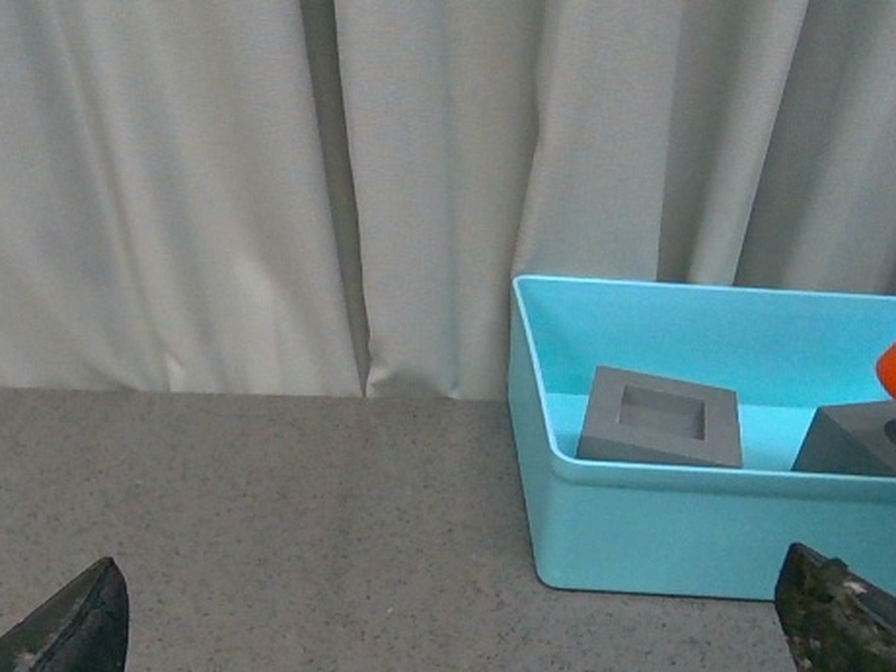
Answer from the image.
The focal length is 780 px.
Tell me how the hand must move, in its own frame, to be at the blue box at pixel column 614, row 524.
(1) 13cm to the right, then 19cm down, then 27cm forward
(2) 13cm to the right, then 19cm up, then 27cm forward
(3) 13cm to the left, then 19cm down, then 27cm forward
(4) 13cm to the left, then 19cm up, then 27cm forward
1
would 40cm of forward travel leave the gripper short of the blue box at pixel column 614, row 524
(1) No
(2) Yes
1
